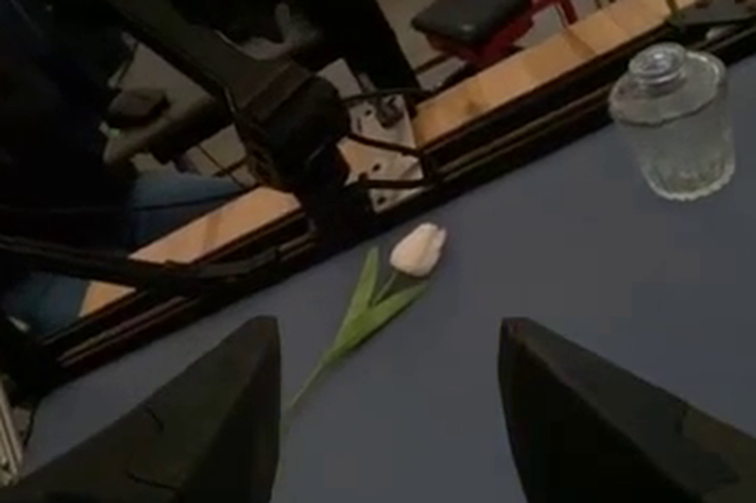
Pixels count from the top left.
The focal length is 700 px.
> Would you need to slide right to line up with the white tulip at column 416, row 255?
Yes
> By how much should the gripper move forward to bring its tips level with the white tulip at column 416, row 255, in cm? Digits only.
38.9
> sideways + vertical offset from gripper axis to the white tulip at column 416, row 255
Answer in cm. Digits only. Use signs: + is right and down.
(5.5, 15.0)
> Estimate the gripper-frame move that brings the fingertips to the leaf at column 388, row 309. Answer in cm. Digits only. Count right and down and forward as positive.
(3.4, 18.7, 37.3)
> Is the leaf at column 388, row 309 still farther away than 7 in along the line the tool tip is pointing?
Yes
